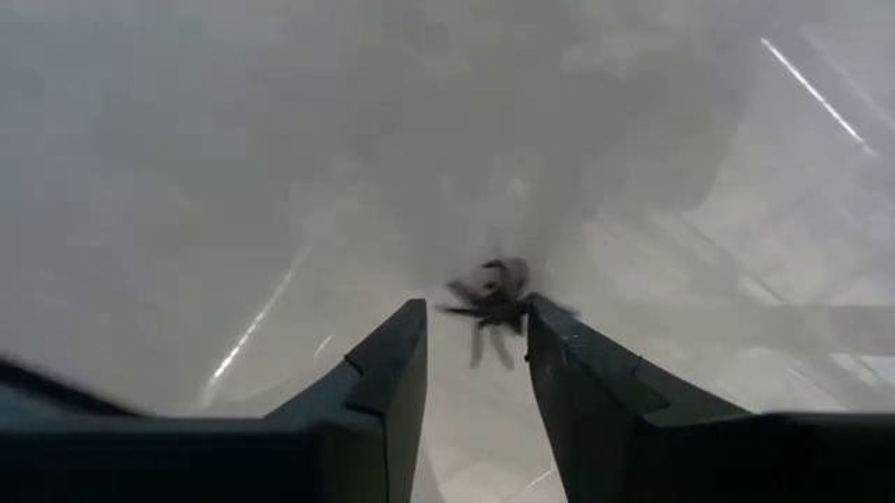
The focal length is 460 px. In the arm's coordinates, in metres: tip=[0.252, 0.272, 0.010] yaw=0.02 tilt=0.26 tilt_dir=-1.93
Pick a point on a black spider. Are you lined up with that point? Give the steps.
Black spider: pixel (490, 299)
Where the gripper would land: (491, 297)
Error right in the image: about 0.000 m
Error up in the image: about -0.001 m
Image right, in the arm's axes = (cos(yaw), sin(yaw)) = (cos(0.02), sin(0.02)) = (1.000, 0.020)
Image up, in the arm's axes = (-sin(yaw), cos(yaw)) = (-0.020, 1.000)
Move = error right * image right + error up * image up = 0.000 * (1.000, 0.020) + (-0.001) * (-0.020, 1.000) = (0.000, -0.001) m
New position = tip + move = (0.252, 0.272) + (0.000, -0.001) = (0.252, 0.271) m
Distance to move = sqrt(0.000^2 + (-0.001)^2) = 0.001 m
Lined up (within 0.02 m)? 0.001 < 0.02, so yes
